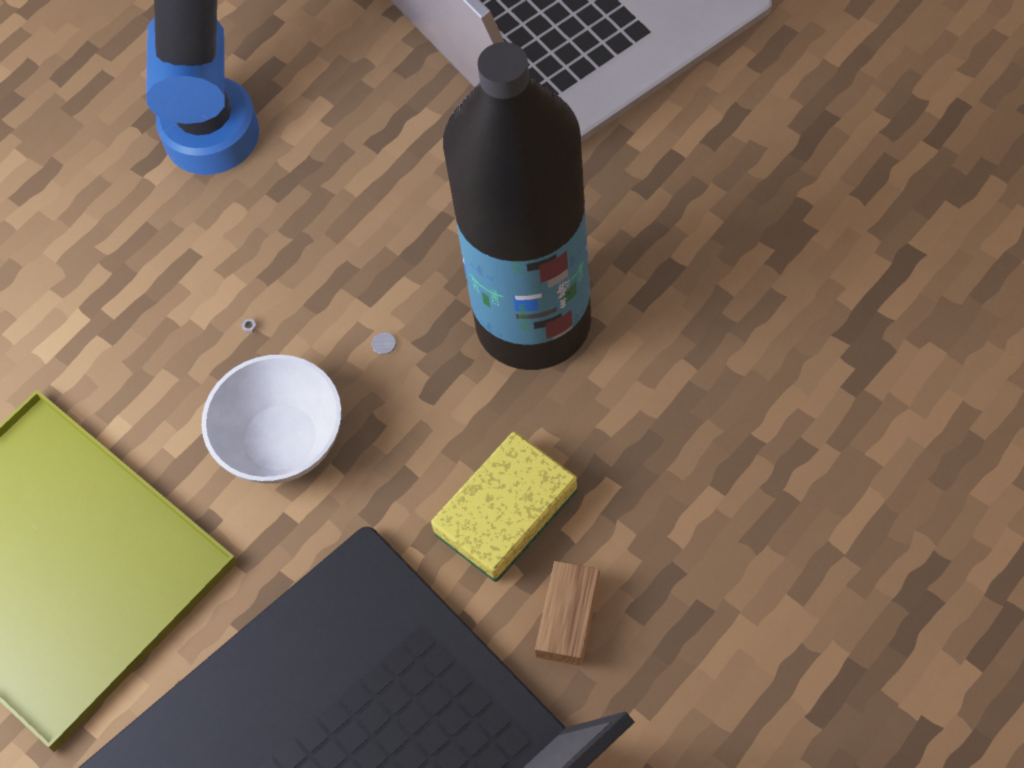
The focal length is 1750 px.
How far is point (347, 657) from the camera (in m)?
1.190
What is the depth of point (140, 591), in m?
1.233
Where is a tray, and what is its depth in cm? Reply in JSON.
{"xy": [85, 570], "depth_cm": 124.3}
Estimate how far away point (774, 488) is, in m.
1.239
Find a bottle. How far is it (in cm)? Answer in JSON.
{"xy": [520, 213], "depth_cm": 110.6}
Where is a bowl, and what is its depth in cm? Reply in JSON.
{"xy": [271, 419], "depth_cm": 128.7}
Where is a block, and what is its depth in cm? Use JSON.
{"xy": [567, 613], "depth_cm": 118.8}
